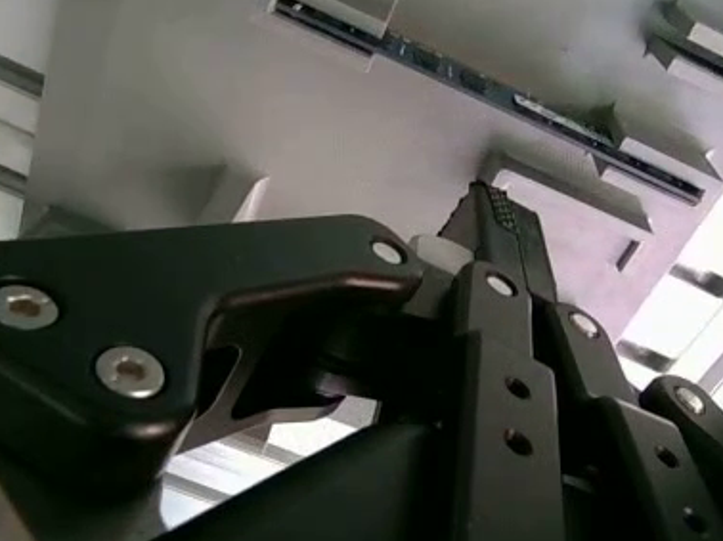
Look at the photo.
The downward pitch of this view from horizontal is 58 degrees.
